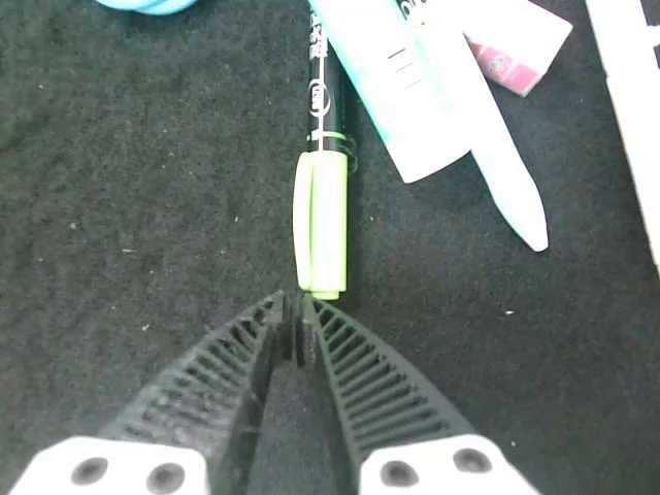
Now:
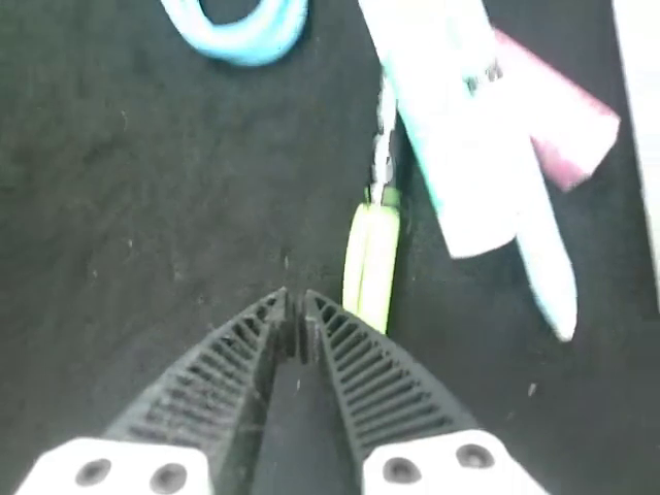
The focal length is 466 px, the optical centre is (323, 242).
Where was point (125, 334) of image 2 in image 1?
[81, 319]
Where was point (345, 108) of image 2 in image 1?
[277, 49]
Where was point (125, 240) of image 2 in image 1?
[67, 223]
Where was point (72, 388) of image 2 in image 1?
[37, 380]
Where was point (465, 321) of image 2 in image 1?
[429, 256]
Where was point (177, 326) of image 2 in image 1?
[133, 303]
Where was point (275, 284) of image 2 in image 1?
[228, 246]
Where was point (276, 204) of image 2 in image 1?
[218, 163]
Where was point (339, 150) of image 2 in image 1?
[276, 95]
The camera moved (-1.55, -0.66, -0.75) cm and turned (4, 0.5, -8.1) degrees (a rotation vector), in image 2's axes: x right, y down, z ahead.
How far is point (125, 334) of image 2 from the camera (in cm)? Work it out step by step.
Same point in image 1: (81, 319)
Lens distortion: small
Corrected for the turn = (81, 319) rotated by (-4, -0.5, 8.1) degrees = (62, 317)
Shift in x = 62 − 125 = -63 px
Pixels from centre = 62 − 323 = -261 px
Depth = (focal length × move right − pixels from centre × move ahead) ÷ shift = (466 × (-1.55) − (-261) × (-0.75)) ÷ (-63) = (-722.3 − 195.75) ÷ (-63) = -918.05 ÷ (-63) = 14.6 cm
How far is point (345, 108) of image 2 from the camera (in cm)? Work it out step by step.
Same point in image 1: (277, 49)
Lens distortion: small
Corrected for the turn = (277, 49) rotated by (-4, -0.5, 8.1) degrees = (299, 81)
Shift in x = 299 − 345 = -46 px
Pixels from centre = 299 − 323 = -24 px
Depth = (focal length × move right − pixels from centre × move ahead) ÷ shift = (466 × (-1.55) − (-24) × (-0.75)) ÷ (-46) = (-722.3 − 18) ÷ (-46) = -740.3 ÷ (-46) = 16.1 cm
